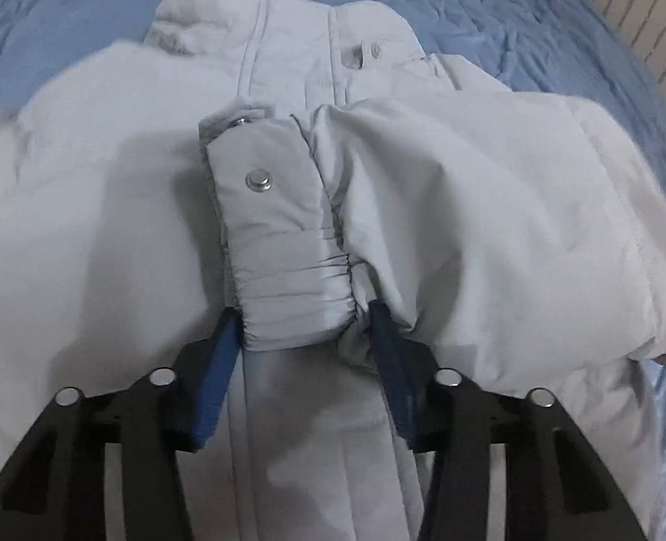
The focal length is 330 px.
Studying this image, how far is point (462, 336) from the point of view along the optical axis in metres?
0.110

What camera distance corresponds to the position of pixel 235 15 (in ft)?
0.517

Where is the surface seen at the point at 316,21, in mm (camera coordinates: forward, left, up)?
(187, 8, 176)

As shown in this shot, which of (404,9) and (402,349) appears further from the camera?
(404,9)

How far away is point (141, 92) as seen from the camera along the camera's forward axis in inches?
5.75

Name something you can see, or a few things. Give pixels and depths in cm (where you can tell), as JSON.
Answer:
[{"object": "blue bed sheet", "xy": [8, 25]}, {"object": "pale grey puffer jacket", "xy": [51, 224]}, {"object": "elastic cuff", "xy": [272, 213], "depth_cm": 10.7}]

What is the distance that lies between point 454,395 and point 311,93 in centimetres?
16.6

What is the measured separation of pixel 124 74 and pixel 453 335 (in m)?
0.223

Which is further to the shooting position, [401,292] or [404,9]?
[404,9]

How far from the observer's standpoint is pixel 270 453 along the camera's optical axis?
105 mm

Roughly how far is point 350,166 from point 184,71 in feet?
0.424

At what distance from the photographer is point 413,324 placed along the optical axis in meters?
0.117

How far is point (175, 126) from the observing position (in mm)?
144

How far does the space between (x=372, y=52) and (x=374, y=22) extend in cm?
4.9

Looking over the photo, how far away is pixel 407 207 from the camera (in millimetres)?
113

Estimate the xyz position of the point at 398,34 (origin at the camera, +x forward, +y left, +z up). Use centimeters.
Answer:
(20.8, -5.7, 18.1)

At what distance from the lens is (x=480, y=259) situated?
109 millimetres

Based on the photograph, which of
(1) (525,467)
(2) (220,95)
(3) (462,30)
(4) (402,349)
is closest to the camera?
(1) (525,467)
